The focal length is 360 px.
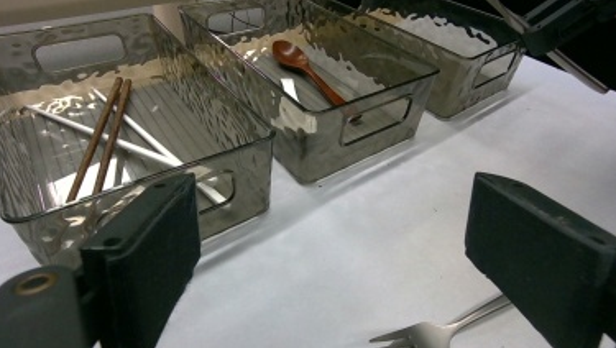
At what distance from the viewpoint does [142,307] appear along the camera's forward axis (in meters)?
0.07

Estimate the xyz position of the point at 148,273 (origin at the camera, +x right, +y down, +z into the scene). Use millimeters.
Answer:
(-31, 19, 68)

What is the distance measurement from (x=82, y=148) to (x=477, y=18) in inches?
19.50

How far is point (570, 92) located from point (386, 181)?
1.151 feet

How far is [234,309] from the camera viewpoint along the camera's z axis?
225 millimetres

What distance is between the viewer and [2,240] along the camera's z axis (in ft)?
0.81

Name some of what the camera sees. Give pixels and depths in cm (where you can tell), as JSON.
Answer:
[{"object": "chopsticks", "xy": [102, 135], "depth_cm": 32.7}, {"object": "fork", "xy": [437, 337], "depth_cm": 22.4}, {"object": "rippled bin wall", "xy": [133, 174]}]

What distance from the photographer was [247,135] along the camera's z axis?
276 mm

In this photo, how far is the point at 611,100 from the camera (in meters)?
0.48

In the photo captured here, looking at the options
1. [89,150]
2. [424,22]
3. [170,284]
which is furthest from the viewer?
[424,22]

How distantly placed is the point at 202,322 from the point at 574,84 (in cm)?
57.5

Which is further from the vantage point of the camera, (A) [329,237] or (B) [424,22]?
(B) [424,22]

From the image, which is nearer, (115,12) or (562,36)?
(562,36)

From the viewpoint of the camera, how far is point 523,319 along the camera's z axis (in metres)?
0.24

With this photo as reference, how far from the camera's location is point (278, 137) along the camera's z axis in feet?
1.02

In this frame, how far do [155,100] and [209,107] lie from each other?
97 millimetres

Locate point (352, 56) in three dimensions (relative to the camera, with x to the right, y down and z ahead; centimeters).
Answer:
(5.2, -13.9, 41.8)

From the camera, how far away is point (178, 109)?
1.240 feet
